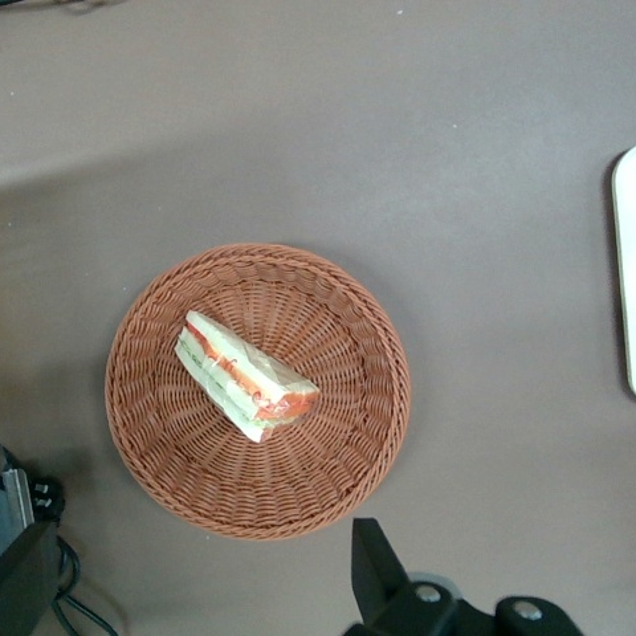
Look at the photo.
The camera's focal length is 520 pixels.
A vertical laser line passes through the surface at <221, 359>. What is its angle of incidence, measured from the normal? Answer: 38 degrees.
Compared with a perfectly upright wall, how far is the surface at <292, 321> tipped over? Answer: 85 degrees.
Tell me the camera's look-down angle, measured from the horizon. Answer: 83 degrees.
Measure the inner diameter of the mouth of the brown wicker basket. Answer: 27.2 centimeters.
